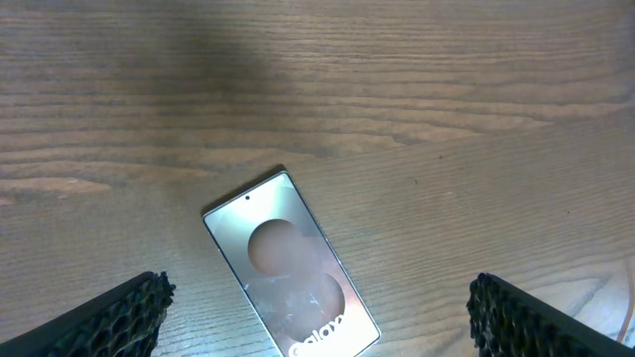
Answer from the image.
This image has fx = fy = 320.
Input: gripper pushed 9 cm where it points... still short of the phone?
A) Yes
B) No
Output: A
Input: Relative to the gripper, how far over to the left or right is the phone?
A) right by 3.4 cm
B) left by 3.4 cm
Output: B
